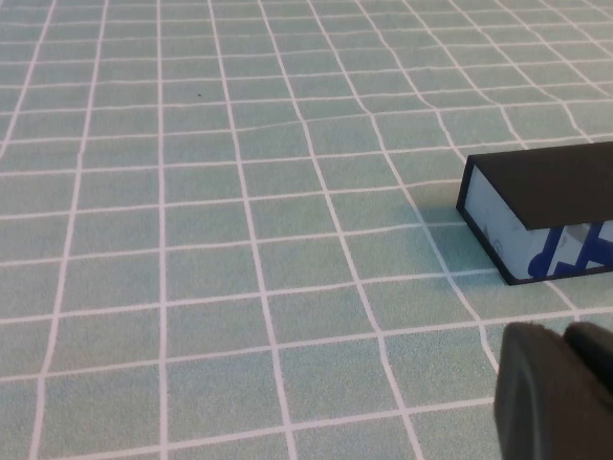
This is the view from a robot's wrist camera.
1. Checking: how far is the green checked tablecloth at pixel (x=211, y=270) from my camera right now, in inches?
I'd estimate 12.8 in.
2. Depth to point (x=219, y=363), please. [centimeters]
About 27.9 cm from the camera.
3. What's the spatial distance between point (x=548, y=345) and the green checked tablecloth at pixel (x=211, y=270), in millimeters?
Just about 242 mm.
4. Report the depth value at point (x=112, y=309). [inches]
It's 11.9 in away.
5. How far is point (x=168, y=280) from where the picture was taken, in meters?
Roughly 0.318 m.
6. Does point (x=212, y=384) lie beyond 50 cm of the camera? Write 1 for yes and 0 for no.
0
